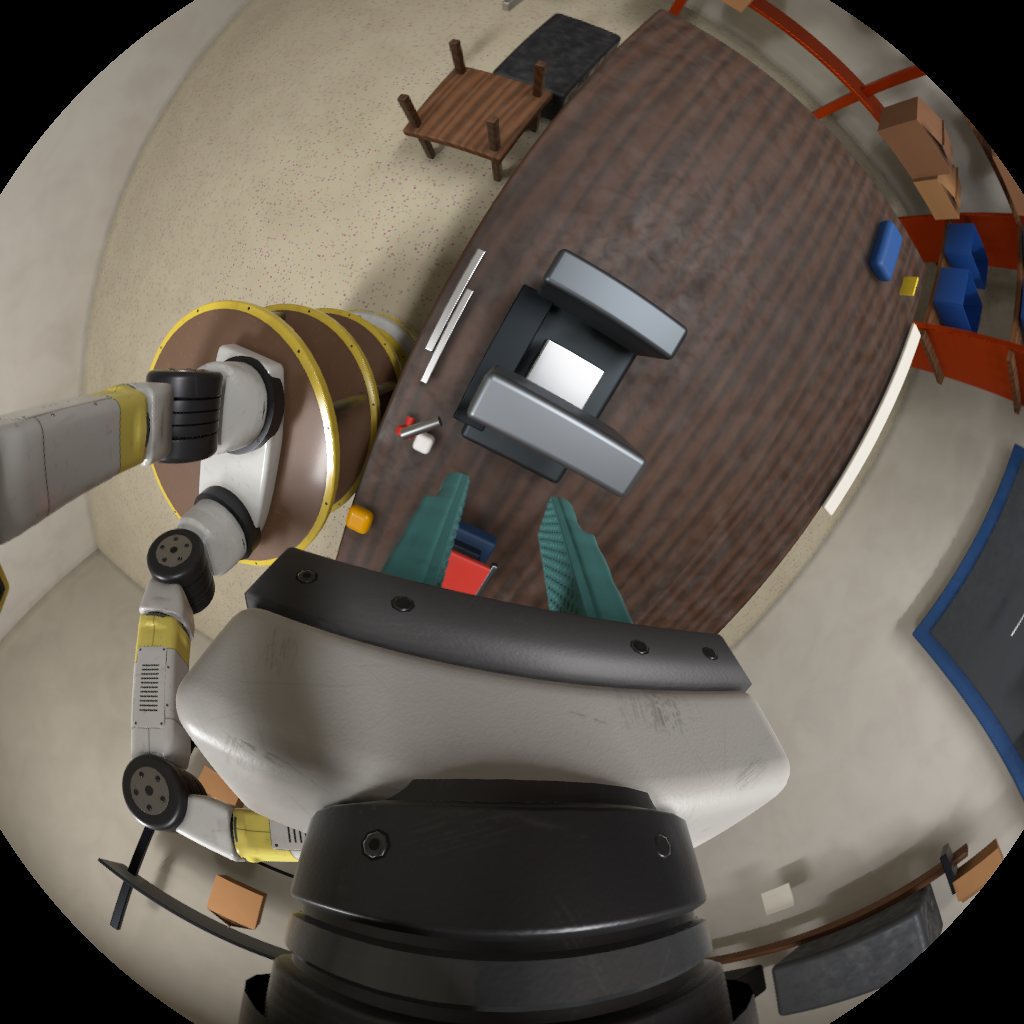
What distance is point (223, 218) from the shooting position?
929mm

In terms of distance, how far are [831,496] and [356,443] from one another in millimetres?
1149

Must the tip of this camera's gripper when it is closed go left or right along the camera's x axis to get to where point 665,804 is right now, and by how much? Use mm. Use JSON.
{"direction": "right", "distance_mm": 27}

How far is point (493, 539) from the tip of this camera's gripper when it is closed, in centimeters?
47.7

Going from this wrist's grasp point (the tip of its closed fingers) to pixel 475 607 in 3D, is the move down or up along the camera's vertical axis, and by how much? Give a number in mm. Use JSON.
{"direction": "down", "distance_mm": 22}

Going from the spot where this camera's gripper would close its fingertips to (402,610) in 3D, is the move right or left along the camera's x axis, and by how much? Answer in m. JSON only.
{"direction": "left", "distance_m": 0.017}

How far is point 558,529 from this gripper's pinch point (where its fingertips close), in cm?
4.2

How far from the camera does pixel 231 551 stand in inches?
21.58

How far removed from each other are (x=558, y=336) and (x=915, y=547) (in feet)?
7.19

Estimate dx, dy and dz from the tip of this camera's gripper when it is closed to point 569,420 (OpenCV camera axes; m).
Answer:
(0.056, -0.081, 0.136)

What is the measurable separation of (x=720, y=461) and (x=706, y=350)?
217 mm

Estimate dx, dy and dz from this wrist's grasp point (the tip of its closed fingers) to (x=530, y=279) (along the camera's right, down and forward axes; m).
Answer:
(0.033, -0.365, 0.308)

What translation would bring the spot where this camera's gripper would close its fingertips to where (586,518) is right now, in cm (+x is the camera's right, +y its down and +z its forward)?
(14.5, 1.5, 49.6)

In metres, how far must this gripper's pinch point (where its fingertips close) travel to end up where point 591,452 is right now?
0.18

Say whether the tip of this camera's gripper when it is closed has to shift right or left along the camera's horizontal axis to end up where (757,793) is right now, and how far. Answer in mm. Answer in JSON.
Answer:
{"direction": "right", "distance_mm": 47}

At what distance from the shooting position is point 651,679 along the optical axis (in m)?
0.06

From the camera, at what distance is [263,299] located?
115.8cm

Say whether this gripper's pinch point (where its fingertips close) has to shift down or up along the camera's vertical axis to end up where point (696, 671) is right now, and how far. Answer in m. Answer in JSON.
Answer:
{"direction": "down", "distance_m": 0.038}

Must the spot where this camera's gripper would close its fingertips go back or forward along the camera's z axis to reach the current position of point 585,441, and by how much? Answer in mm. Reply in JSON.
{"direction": "forward", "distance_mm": 145}

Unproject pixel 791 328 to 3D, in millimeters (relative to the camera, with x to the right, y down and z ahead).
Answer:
(546, -358, 497)
